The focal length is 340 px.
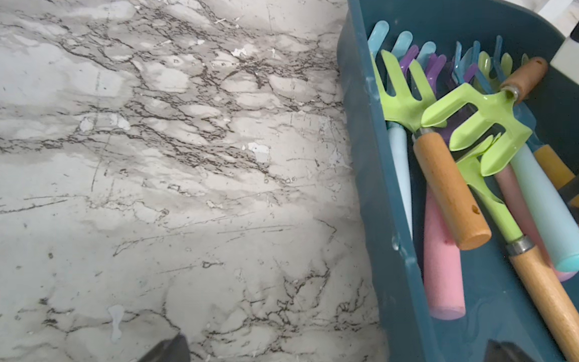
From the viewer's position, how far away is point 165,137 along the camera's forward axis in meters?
0.23

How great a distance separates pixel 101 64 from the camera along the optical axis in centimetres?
24.3

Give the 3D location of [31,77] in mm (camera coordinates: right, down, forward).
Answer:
(-156, -61, 228)

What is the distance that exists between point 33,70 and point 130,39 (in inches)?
2.36

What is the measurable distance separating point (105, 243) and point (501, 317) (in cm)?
25.6

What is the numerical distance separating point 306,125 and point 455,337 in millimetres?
173

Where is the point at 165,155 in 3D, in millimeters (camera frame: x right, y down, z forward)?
(-76, -16, 226)

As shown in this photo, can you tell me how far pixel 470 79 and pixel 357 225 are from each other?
17.7 cm

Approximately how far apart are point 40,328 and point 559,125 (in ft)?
1.32

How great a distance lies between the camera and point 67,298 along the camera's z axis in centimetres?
18.3

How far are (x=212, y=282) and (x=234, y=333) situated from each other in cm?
2.9

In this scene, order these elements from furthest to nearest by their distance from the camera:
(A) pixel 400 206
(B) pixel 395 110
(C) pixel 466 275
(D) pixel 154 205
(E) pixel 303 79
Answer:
(E) pixel 303 79 > (B) pixel 395 110 > (C) pixel 466 275 > (D) pixel 154 205 > (A) pixel 400 206

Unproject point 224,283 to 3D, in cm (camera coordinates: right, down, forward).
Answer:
(-3.5, 5.4, 20.1)

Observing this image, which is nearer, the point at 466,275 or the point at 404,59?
the point at 466,275

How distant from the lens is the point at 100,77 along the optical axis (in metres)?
0.24

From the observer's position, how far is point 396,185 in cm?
16.7

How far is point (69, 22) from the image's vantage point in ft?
0.83

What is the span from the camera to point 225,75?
265 millimetres

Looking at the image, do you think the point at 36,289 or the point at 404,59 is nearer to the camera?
the point at 36,289

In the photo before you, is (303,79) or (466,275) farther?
(303,79)

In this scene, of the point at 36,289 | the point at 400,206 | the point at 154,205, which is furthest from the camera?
the point at 154,205

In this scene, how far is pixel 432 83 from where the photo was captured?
293 mm

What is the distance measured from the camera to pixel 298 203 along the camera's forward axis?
0.759 feet
